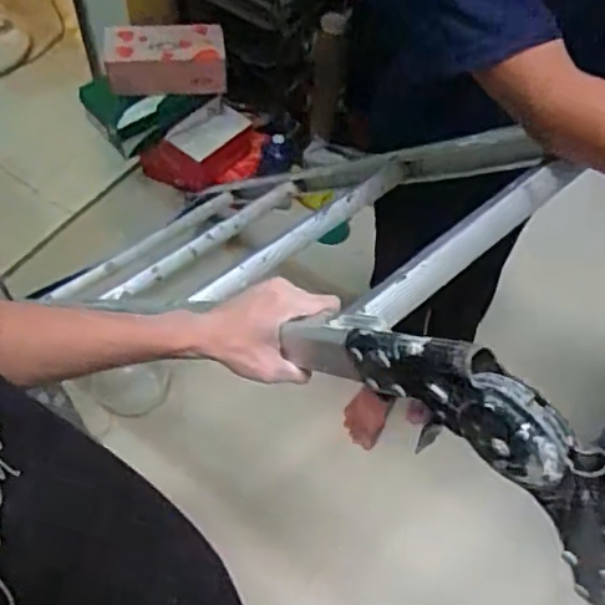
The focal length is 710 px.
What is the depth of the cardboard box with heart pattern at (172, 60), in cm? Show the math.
Opposite edges: (103, 61), (226, 59)
Physical size ~ 28.8 cm
Apparent size = sqrt((226 - 103)**2 + (61 - 59)**2) = 123 px
Depth = focal length * physical size / apparent size = 710 * 28.8 / 123 = 166.2 cm
